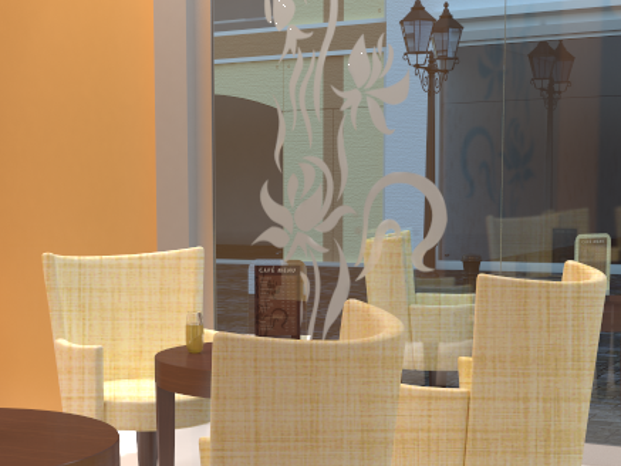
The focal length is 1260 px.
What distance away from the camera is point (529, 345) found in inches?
145

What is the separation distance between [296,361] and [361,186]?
3979mm

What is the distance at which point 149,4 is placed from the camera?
6.59 metres

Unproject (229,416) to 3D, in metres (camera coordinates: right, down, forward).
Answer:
(-0.15, 0.33, 2.26)

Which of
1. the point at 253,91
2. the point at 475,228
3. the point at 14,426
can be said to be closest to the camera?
the point at 14,426

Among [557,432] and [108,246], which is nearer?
[557,432]

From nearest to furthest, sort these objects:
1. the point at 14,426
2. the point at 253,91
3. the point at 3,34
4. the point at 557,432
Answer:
the point at 14,426 → the point at 557,432 → the point at 3,34 → the point at 253,91

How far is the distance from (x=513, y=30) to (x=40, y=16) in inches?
84.3

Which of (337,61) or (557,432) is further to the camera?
(337,61)

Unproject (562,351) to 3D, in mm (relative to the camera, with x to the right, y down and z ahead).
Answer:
(729, 349, 3744)

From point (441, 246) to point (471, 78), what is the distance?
0.78 m

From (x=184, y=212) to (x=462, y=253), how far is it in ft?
4.92

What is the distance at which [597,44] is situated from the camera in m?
5.70

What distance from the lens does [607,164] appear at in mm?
5690

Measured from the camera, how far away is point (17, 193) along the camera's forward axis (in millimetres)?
5656

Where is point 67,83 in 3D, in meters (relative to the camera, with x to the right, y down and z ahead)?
(-1.15, -0.71, 5.98)

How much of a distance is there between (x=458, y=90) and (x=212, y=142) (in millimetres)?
1341

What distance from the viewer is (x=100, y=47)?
6209 millimetres

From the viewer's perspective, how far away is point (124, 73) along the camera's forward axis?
639cm

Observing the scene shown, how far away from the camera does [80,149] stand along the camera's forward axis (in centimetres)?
607

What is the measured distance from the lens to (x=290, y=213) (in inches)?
252

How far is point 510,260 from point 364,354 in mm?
3606

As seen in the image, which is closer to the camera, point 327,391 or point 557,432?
point 327,391
